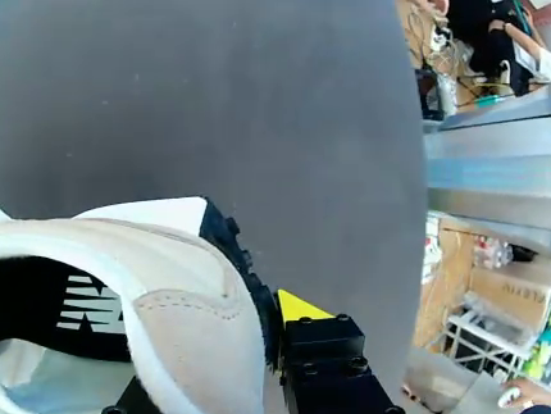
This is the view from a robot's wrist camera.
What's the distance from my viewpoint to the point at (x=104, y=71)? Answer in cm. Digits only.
20.5

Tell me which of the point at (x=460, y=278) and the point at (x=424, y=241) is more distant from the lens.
point at (x=460, y=278)

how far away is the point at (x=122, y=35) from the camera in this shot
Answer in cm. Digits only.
20.4

